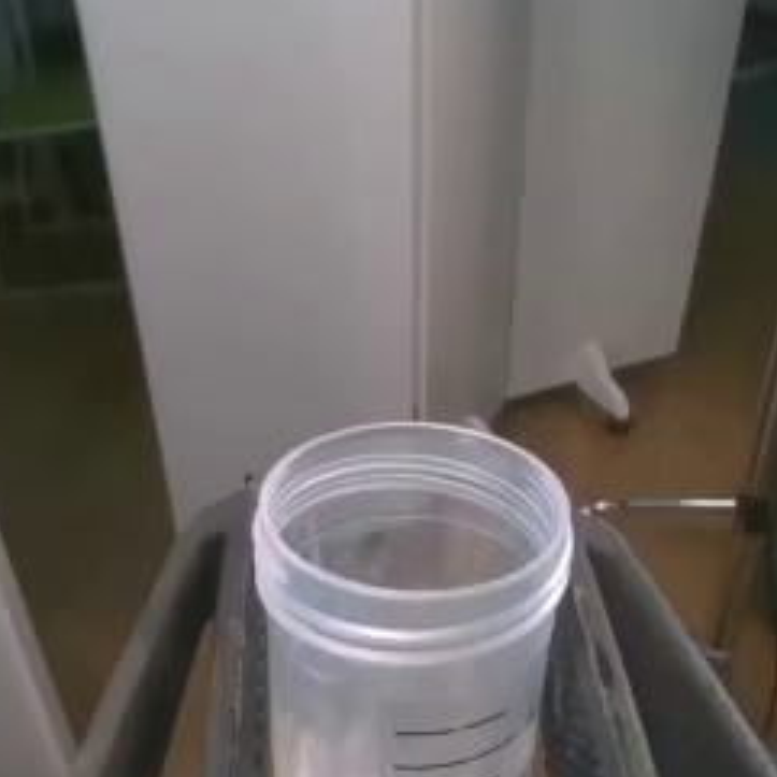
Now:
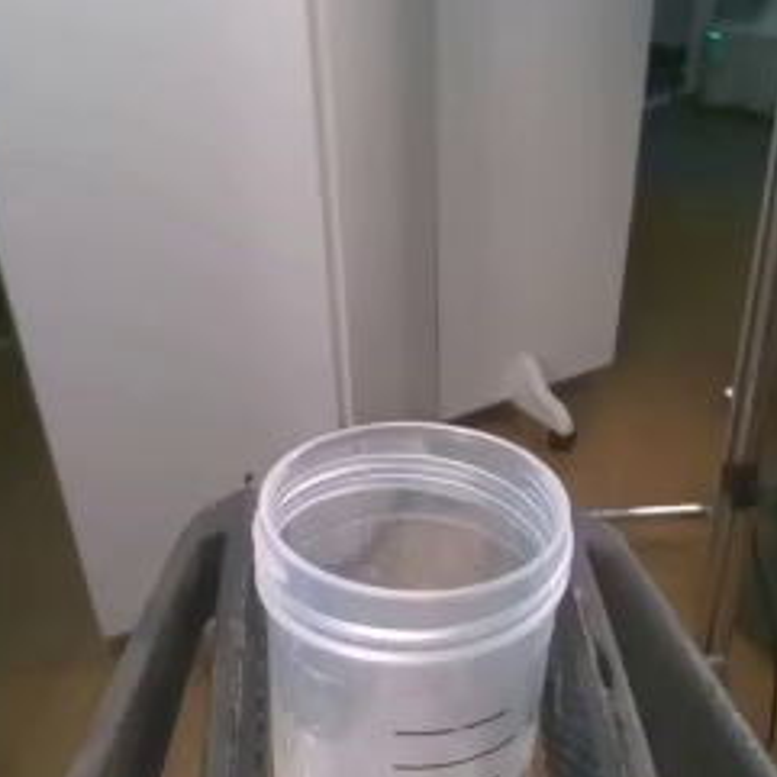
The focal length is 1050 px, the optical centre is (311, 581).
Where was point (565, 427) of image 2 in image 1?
[623, 412]
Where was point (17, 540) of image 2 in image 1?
[111, 482]
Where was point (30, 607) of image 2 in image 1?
[121, 546]
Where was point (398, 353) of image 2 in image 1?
[472, 339]
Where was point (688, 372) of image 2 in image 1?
[748, 364]
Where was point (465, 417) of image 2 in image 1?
[528, 398]
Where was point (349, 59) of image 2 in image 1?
[450, 82]
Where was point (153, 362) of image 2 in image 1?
[252, 345]
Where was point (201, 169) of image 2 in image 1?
[309, 179]
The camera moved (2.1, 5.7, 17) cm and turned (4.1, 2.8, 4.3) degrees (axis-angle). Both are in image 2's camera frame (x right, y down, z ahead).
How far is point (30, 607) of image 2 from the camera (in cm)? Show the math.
Match in image 1: (121, 546)
Lens distortion: small
Without the rotation = (121, 546) rotated by (-4.1, -2.8, -4.3) degrees = (68, 638)
Parallax in x = 68 − 30 = 38 px
Pixels from centre = 68 − 311 = -243 px
Depth = (focal length × move right − pixels from centre × move ahead) ÷ parallax = (1050 × 2.1 − (-243) × 17) ÷ 38 = (2205 − (-4131)) ÷ 38 = 6336 ÷ 38 = 166.7 cm
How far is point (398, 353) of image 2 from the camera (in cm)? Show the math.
Match in image 1: (472, 339)
Lens distortion: small
Without the rotation = (472, 339) rotated by (-4.1, -2.8, -4.3) degrees = (403, 409)
Parallax in y = 409 − 353 = 56 px
Pixels from centre = 409 − 581 = -172 px
Depth = (focal length × move down − pixels from centre × move ahead) ÷ parallax = (1050 × 5.7 − (-172) × 17) ÷ 56 = (5985 − (-2924)) ÷ 56 = 8909 ÷ 56 = 159.1 cm
